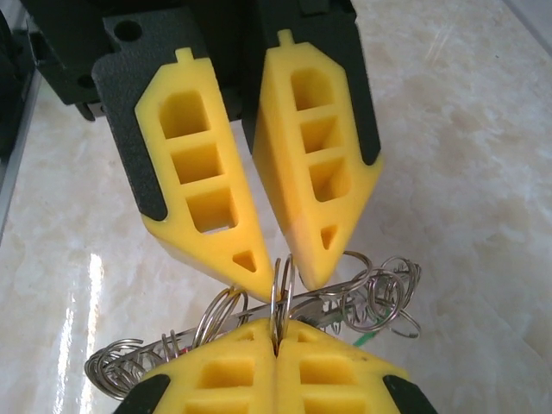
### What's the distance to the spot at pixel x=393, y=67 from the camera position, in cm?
46.1 centimeters.

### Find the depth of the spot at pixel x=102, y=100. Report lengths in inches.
3.0 inches.

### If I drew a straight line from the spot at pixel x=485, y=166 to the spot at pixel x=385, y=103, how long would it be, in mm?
137 millimeters.

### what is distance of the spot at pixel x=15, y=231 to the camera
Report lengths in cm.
30.0 centimeters.

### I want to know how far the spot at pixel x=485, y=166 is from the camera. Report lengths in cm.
38.6 centimeters.

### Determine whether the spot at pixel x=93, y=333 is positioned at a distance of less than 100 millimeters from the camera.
No.

